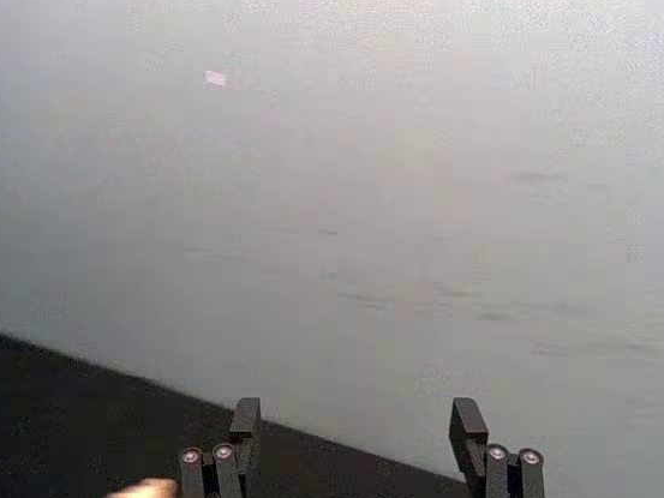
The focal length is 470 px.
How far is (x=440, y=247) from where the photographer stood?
416mm

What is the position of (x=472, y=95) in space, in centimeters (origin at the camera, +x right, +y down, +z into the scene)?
(11.3, -12.4, 38.2)

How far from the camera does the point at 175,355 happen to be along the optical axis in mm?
568

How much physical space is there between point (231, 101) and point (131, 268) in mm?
243

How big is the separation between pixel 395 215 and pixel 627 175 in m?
0.18

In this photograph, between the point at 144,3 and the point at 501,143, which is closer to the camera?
the point at 501,143

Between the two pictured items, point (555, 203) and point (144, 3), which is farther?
point (144, 3)

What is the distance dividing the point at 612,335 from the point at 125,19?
0.56 meters

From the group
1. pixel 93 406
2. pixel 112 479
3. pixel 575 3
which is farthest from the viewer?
pixel 93 406

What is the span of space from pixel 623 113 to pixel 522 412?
25.7 cm

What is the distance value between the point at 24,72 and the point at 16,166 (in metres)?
0.12

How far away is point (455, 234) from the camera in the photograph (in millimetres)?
409

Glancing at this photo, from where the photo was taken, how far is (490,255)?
1.310ft

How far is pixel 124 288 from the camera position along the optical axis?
58.3 centimetres

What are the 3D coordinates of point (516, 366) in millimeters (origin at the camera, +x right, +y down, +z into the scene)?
(161, 103, 407)

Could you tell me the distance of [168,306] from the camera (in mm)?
559

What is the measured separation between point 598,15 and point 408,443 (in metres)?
0.40

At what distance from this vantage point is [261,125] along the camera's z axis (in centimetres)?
46.5

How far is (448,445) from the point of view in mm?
446

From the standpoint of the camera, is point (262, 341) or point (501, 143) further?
point (262, 341)

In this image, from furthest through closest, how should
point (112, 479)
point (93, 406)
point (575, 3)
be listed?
point (93, 406)
point (112, 479)
point (575, 3)

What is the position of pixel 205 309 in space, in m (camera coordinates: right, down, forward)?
(-0.143, 0.068, 0.537)

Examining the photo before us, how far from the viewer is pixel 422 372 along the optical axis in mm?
445
